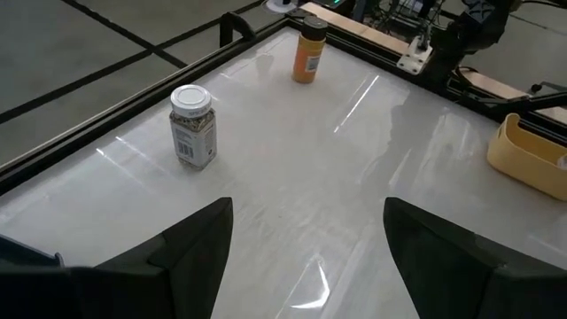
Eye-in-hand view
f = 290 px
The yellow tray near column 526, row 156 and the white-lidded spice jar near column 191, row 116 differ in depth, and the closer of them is the white-lidded spice jar.
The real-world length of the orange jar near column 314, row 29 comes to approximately 4.6 in.
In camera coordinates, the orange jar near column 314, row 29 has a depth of 19.2 in.
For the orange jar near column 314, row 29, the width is 1.7 in.
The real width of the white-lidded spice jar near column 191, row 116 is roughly 2.0 in.
